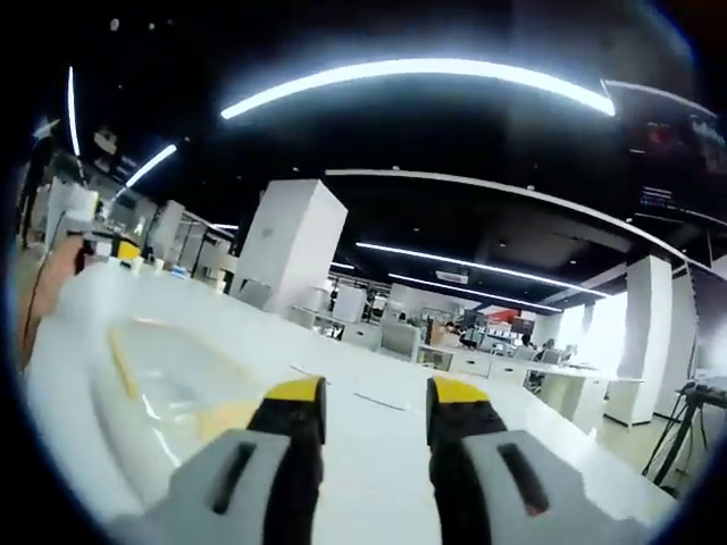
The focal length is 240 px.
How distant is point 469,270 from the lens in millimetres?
5003

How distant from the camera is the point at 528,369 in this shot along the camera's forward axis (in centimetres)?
201.3

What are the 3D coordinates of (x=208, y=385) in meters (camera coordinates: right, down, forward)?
(-0.253, 0.165, 0.263)

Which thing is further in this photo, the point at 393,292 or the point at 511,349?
the point at 393,292

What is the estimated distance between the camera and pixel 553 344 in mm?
3961

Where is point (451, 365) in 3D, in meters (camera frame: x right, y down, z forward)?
(0.738, 0.894, 2.184)

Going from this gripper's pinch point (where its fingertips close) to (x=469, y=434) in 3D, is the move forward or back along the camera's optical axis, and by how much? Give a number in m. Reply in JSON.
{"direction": "back", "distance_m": 0.068}

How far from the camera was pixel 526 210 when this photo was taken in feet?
9.141

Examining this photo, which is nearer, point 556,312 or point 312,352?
point 312,352

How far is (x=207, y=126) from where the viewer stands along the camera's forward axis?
7.923ft

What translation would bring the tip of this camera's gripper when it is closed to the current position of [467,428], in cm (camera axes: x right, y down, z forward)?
(1.8, -0.5, -6.5)

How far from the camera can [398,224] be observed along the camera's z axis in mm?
4340

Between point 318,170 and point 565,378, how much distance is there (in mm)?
4594

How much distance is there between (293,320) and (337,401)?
3.058 m

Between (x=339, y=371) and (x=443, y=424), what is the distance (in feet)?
1.946

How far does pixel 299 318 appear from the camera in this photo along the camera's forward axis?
3.317 meters

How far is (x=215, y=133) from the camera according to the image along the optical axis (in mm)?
2585

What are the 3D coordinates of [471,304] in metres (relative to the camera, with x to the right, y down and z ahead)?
(2.042, 0.637, 4.860)

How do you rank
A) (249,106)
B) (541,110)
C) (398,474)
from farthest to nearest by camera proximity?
(249,106), (541,110), (398,474)

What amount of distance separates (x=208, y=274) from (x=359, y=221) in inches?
158.23

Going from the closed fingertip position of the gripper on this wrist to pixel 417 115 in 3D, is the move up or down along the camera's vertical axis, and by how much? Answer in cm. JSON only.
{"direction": "up", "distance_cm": 170.1}

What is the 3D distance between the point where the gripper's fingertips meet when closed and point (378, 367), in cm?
72.0

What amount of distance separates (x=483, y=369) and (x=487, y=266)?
3.118 m

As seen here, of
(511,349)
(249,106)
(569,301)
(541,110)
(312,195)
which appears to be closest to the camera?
(541,110)

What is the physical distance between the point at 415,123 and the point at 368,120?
0.521 m

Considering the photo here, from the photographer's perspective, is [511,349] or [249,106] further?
[511,349]

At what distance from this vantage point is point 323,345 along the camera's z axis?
922mm
